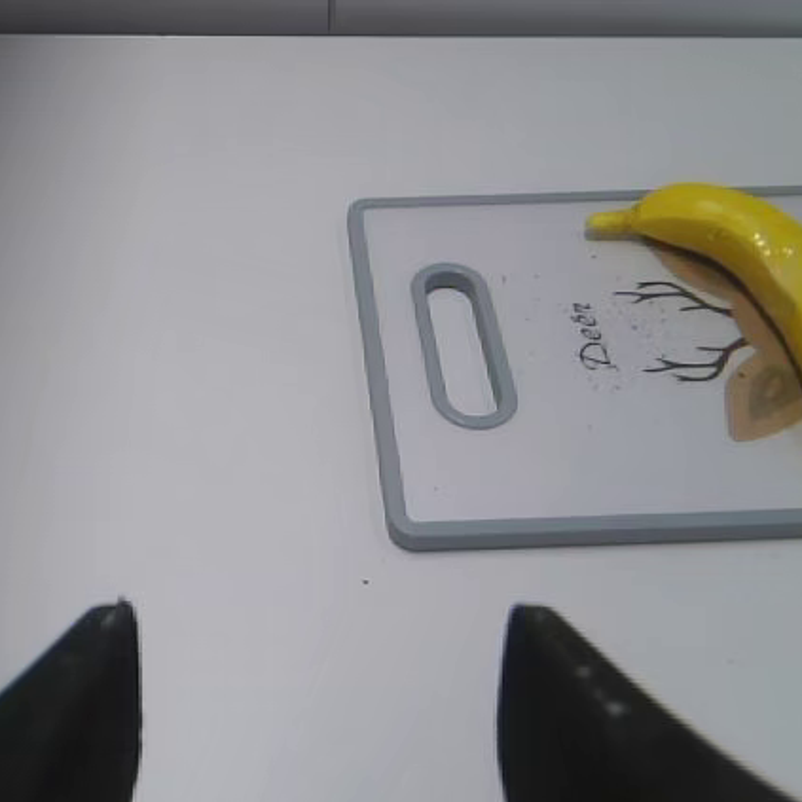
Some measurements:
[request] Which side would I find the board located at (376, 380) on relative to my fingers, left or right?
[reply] right
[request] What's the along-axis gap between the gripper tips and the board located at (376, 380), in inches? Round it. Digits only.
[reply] 13
